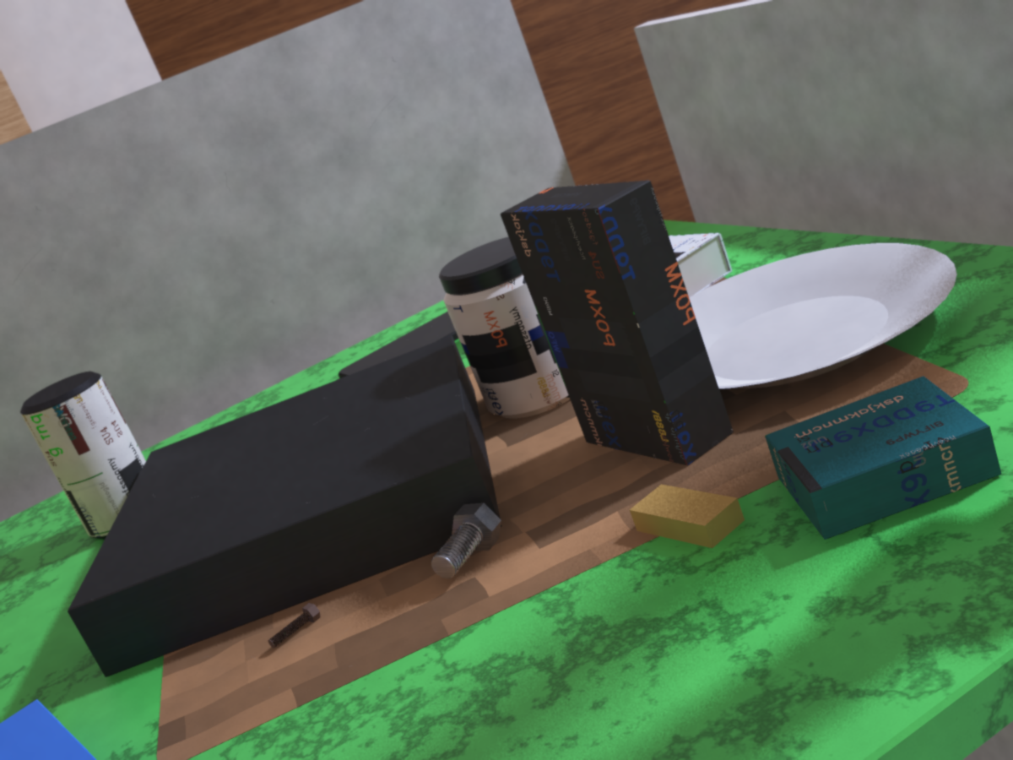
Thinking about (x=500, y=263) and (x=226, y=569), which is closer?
(x=226, y=569)

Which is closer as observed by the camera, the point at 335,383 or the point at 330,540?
the point at 330,540

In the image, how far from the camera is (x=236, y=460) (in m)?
0.83

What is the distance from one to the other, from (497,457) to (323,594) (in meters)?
0.16

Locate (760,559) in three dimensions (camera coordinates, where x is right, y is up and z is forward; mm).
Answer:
(124, -87, 571)

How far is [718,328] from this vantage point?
2.795 ft

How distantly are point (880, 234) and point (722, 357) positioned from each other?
1.217ft

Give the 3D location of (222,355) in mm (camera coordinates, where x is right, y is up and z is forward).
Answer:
(-298, 25, 1228)

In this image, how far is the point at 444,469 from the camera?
0.69m

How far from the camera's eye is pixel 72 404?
0.90 meters

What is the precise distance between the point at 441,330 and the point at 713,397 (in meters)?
0.45

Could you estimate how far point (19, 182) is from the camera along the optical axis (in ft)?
3.67

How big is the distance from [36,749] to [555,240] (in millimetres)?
389

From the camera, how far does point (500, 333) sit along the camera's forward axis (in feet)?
2.69

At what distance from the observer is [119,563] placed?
2.401ft

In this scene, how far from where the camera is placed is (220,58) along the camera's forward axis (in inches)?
46.41

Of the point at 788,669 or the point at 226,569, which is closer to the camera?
the point at 788,669
